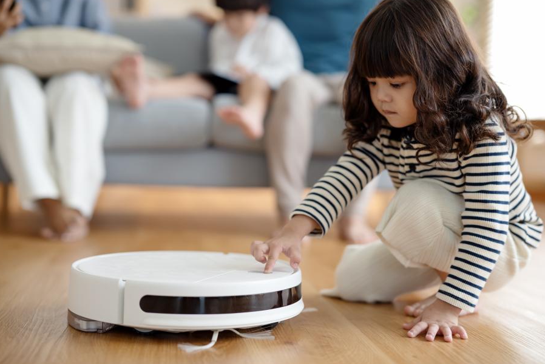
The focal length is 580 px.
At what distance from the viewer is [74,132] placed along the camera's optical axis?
1471 millimetres

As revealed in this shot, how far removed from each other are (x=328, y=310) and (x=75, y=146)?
2.89ft

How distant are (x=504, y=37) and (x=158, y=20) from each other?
2.04 m

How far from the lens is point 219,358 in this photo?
624 millimetres

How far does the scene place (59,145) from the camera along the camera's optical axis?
146 cm

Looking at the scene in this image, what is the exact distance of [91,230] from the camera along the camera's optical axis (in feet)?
5.43

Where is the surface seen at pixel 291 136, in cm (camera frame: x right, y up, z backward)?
(5, 12, -158)

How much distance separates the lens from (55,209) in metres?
1.47

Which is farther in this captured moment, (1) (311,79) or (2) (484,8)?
(2) (484,8)

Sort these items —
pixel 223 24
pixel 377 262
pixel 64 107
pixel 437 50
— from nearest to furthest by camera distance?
pixel 437 50 < pixel 377 262 < pixel 64 107 < pixel 223 24

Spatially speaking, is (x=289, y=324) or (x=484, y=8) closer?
(x=289, y=324)

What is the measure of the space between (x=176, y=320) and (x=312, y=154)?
1.07 m

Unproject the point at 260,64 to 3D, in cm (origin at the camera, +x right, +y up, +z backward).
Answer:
(-4, 37, -182)

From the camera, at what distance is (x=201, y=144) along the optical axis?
1.65 m

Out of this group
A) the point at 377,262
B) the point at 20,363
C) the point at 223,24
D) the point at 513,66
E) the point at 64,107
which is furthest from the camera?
the point at 513,66

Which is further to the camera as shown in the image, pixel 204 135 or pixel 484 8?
pixel 484 8

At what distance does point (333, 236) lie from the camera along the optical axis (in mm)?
1674

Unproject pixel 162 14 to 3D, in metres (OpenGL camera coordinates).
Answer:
(-0.68, 1.04, -3.58)

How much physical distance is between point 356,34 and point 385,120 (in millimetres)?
140

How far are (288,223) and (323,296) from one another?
18 cm

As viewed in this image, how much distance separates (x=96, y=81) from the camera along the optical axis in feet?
5.54

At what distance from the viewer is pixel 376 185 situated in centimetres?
172

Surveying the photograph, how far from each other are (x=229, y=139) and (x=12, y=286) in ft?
2.65
